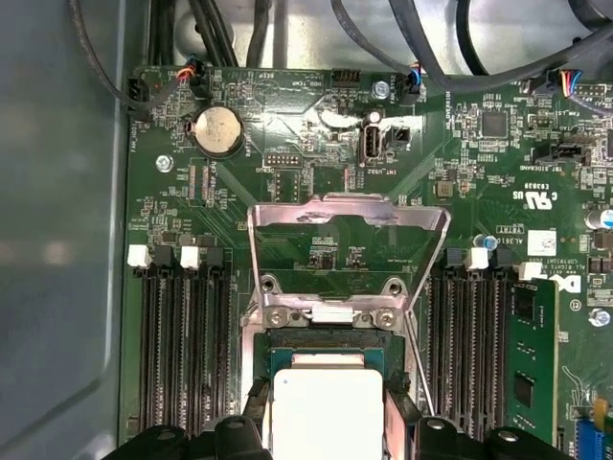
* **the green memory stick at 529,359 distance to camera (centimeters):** 15
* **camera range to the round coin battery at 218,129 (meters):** 0.16
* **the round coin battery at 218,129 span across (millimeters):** 24
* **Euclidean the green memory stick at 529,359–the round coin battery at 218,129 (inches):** 6
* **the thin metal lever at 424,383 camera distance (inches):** 6
